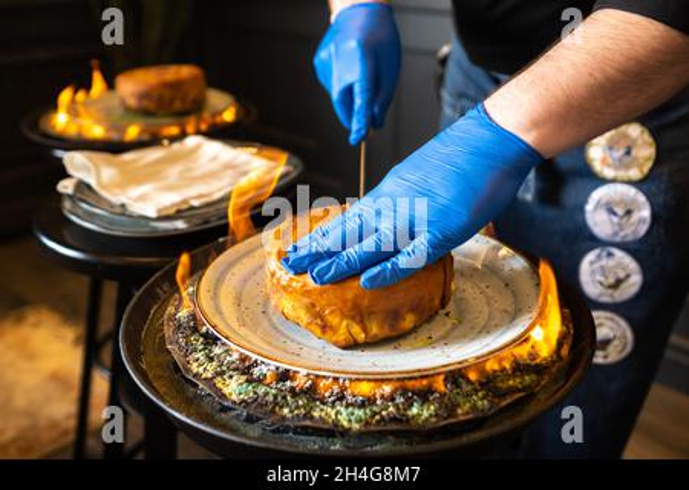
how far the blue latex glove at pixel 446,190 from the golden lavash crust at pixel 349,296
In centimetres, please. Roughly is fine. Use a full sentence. From the blue latex glove at pixel 446,190 to the golden lavash crust at pixel 349,296 it is 12 centimetres.
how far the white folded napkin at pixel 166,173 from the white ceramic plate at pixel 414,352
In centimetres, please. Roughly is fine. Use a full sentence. From the white folded napkin at pixel 166,173 to the white ceramic plate at pixel 414,352 it is 51 centimetres.
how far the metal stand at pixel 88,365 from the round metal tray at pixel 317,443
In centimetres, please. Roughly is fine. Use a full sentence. From the metal stand at pixel 88,365 to the round metal tray at pixel 317,443 it is 75 centimetres.
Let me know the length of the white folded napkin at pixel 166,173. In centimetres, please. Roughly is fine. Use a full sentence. Physically, the white folded napkin at pixel 166,173 is about 25 centimetres in length.
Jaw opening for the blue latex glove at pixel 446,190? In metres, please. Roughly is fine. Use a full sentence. For the blue latex glove at pixel 446,190, the width is 0.08 metres.
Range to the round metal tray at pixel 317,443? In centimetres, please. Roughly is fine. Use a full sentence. The round metal tray at pixel 317,443 sits 74 centimetres from the camera.
